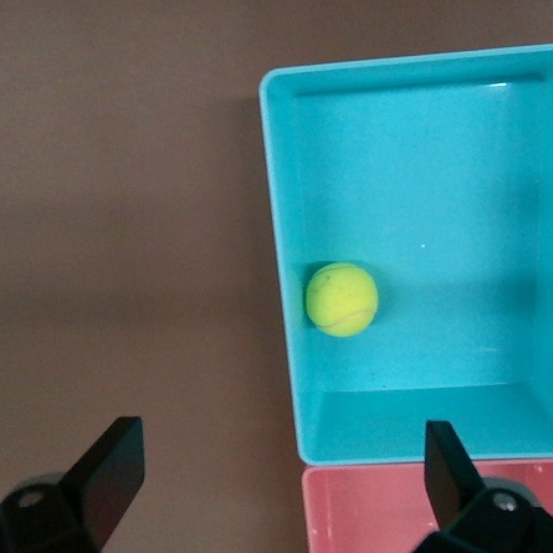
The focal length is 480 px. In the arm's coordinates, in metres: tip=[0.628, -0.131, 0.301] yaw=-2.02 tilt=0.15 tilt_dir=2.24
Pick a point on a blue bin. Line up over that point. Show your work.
Blue bin: pixel (443, 60)
Where the gripper would land: (325, 240)
Gap right in the picture ≈ 0.083 m
Gap up in the picture ≈ 0.145 m
Picture right, in the arm's axes = (cos(yaw), sin(yaw)) = (cos(-2.02), sin(-2.02)) = (-0.434, -0.901)
Picture up, in the arm's axes = (-sin(yaw), cos(yaw)) = (0.901, -0.434)
Move = gap right · picture right + gap up · picture up = 0.083 · (-0.434, -0.901) + 0.145 · (0.901, -0.434) = (0.095, -0.138) m
Target = tip + move = (0.628, -0.131) + (0.095, -0.138) = (0.723, -0.269) m
Length of the move = √(0.095² + (-0.138)²) = 0.168 m
Lined up before moving (within 0.02 m)? 0.168 ≥ 0.02, so no
